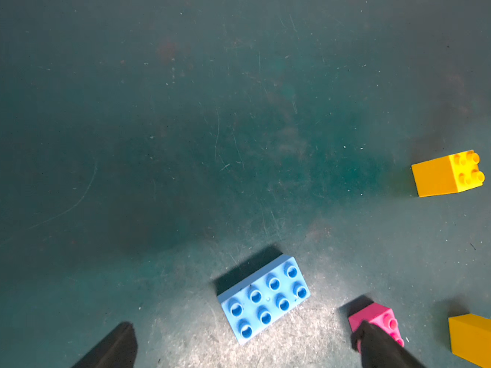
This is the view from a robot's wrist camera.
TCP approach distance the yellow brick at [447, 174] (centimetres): 14.1
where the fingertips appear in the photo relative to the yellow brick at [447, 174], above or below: below
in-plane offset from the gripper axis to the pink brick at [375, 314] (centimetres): right 10.5 / down 8.4
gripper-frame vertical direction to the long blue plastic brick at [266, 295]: down
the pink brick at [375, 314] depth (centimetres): 20.6
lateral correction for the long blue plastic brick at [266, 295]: right
